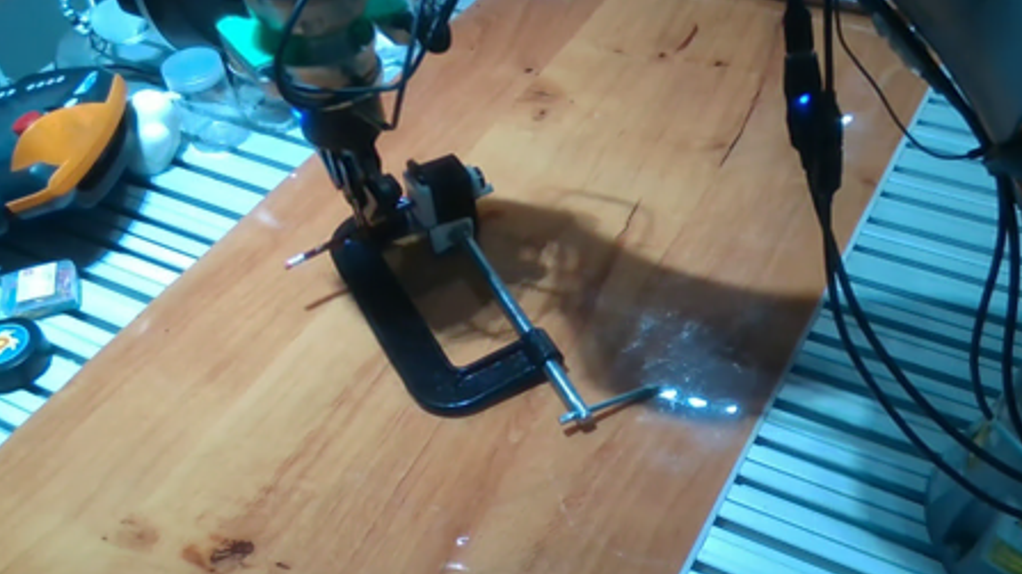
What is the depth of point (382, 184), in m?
0.93
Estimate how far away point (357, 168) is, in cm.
93.6
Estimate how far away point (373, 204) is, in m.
0.95
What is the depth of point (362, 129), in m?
0.91
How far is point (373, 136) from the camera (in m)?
0.92
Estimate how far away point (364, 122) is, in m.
0.91
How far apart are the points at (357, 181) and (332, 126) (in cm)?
7.2
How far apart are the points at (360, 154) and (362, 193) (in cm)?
5.5
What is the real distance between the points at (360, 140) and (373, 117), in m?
0.02
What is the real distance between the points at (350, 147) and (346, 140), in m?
0.008
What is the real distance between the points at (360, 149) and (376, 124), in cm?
2.6
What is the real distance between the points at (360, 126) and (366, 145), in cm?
2.0
